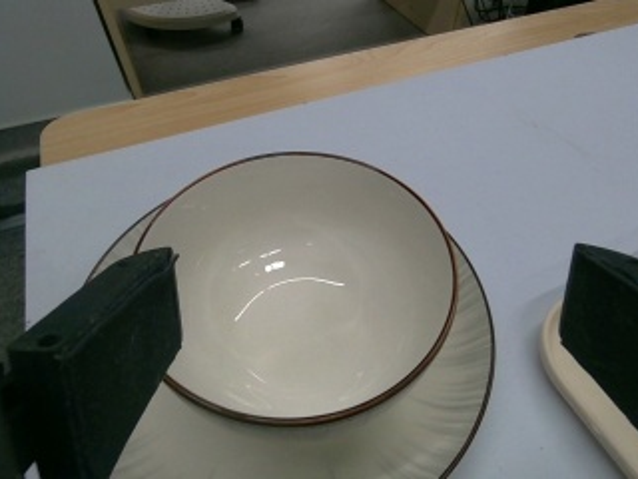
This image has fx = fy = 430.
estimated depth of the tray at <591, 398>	19.1 cm
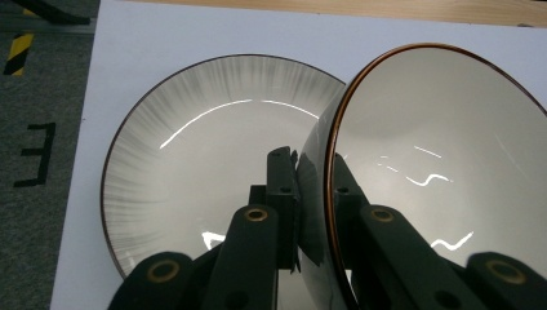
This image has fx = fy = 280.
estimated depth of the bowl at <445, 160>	11.6 cm
